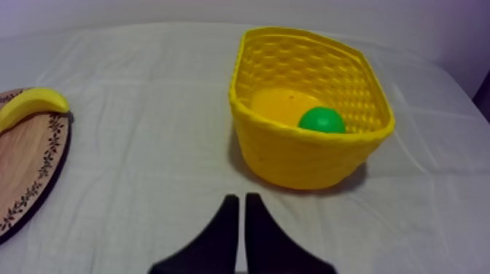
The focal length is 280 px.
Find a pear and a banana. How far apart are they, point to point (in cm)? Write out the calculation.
Pear: at (321, 120), depth ≈ 31.9 cm
Banana: at (30, 104), depth ≈ 32.2 cm
Difference across the image ≈ 40.9 cm
Depth difference = 32.2 − 31.9 = 0.3 cm
Total distance = √(difference across the image² + depth difference²) = √(40.9² + 0.3²) = 40.9 cm
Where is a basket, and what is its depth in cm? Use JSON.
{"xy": [306, 157], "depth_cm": 26.4}
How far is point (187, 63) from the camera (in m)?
0.48
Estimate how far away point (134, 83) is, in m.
0.42
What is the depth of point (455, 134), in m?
0.46
